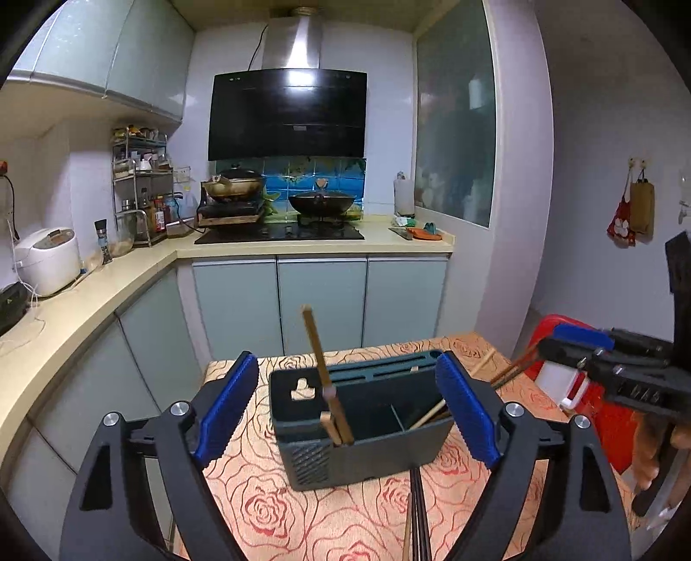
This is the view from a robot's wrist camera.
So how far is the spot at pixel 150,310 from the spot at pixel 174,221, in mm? The distance separating the spot at pixel 150,310 and the spot at pixel 174,221 is roughly 671 mm.
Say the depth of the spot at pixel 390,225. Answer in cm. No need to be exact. Along the camera's viewing axis, the spot at pixel 390,225 is 146 cm out.
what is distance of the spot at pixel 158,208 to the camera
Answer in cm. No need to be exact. The z-distance from the camera to the spot at pixel 158,208 is 108 cm.
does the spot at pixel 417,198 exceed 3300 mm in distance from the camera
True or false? False.
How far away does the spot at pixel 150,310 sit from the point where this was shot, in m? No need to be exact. The distance from the camera to the spot at pixel 150,310 is 0.73 m.
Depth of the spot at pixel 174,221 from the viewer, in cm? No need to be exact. The distance from the camera to the spot at pixel 174,221 is 118 cm.
